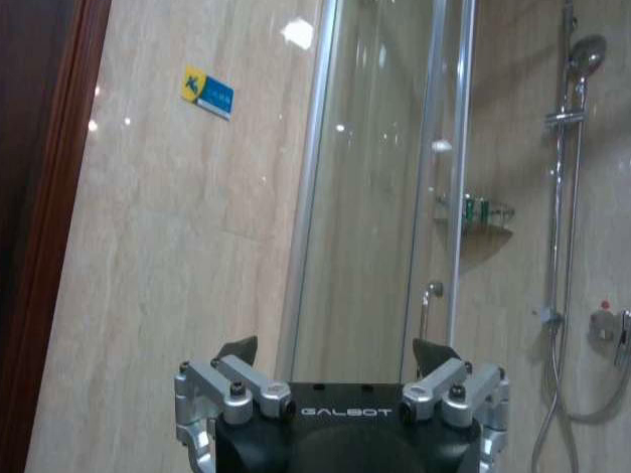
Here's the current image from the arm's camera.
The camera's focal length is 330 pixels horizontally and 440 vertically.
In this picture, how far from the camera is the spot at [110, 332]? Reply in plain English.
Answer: The z-distance from the camera to the spot at [110, 332] is 26.4 inches.
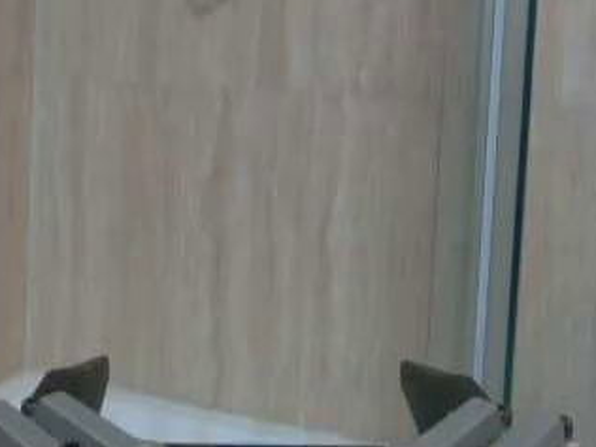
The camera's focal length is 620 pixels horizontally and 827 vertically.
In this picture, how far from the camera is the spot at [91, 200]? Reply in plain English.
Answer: The z-distance from the camera to the spot at [91, 200] is 45.2 inches.
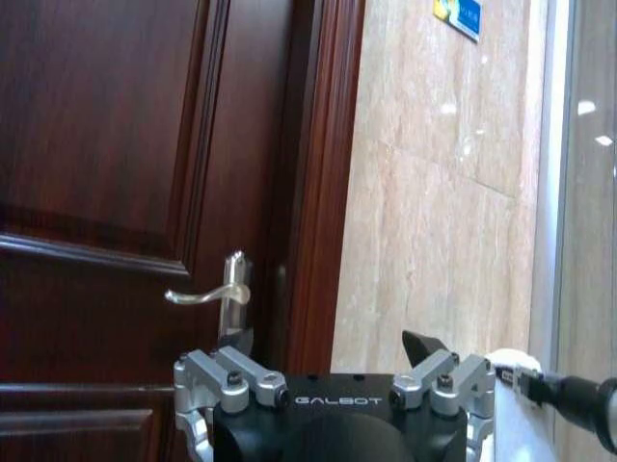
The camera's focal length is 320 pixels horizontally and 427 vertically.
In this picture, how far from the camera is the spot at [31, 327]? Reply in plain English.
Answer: The z-distance from the camera to the spot at [31, 327] is 15.6 inches.
